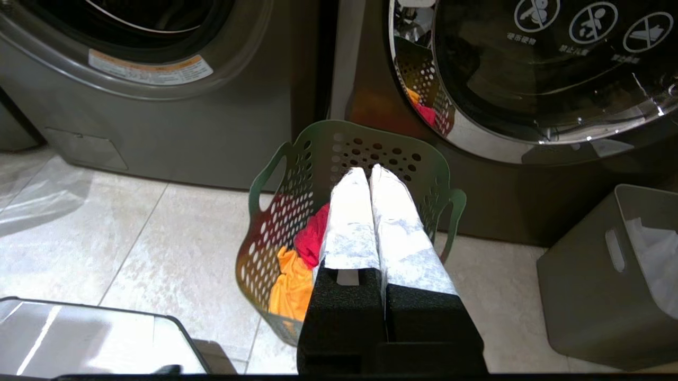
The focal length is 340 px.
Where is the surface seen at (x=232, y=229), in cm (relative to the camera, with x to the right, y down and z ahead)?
(-26.4, 10.0, 83.2)

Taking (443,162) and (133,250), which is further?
(133,250)

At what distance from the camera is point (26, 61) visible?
0.628 meters

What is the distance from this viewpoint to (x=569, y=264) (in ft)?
2.359

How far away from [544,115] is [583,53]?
11.2 cm

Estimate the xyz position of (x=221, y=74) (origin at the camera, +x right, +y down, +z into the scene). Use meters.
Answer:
(-0.218, -0.207, 0.628)

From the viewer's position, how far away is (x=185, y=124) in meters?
0.715

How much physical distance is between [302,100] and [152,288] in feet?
1.676

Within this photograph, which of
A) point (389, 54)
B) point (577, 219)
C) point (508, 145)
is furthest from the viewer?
point (577, 219)

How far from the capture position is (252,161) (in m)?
0.796

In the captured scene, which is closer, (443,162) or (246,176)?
(443,162)

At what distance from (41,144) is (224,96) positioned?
637mm

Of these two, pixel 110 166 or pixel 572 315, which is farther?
pixel 110 166

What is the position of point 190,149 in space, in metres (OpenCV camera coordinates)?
(-0.340, -0.088, 0.775)

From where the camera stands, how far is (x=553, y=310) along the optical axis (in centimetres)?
74.2

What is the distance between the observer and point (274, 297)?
0.625 metres

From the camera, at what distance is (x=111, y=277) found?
2.423ft

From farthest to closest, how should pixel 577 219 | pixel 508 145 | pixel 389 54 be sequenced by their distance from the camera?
pixel 577 219, pixel 508 145, pixel 389 54

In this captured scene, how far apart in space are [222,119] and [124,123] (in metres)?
0.222

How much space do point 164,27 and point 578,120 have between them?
2.511ft

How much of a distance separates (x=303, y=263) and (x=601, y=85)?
575 mm

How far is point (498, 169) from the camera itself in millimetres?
675

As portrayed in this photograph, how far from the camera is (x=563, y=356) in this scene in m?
0.735
